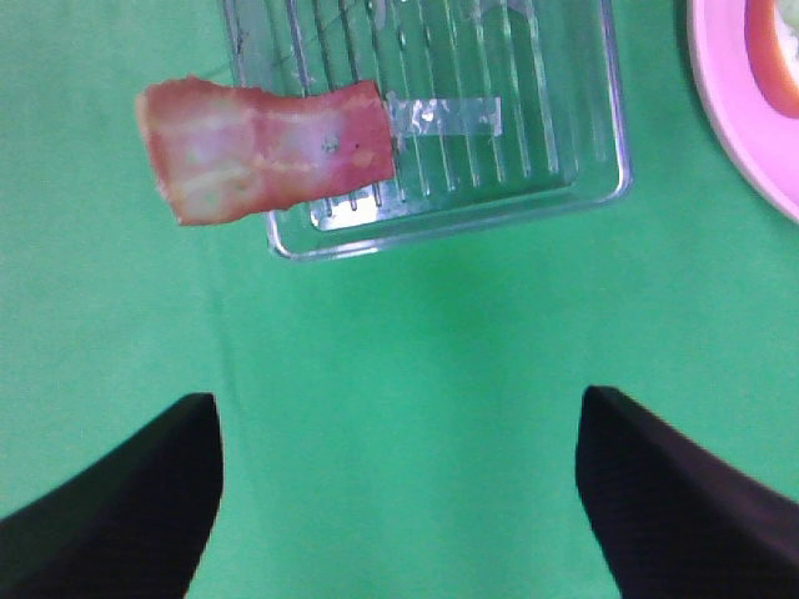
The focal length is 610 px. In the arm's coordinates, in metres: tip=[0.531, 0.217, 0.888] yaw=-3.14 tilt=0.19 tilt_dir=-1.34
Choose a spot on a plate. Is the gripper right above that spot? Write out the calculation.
Plate: at (758, 137)
Going straight down, the gripper lands at: (406, 282)
Error right in the image ≈ 0.137 m
Error up in the image ≈ 0.065 m
Image right, in the arm's axes = (cos(yaw), sin(yaw)) = (cos(-3.14), sin(-3.14)) = (-1.000, -0.002)
Image up, in the arm's axes = (-sin(yaw), cos(yaw)) = (0.002, -1.000)
Move = error right · image right + error up · image up = 0.137 · (-1.000, -0.002) + 0.065 · (0.002, -1.000) = (-0.137, -0.065) m
Goal = tip + move = (0.531, 0.217) + (-0.137, -0.065) = (0.394, 0.152) m
Length of the move = √((-0.137)² + (-0.065)²) = 0.152 m
Lined up (within 0.02 m)? 0.152 ≥ 0.02, so no
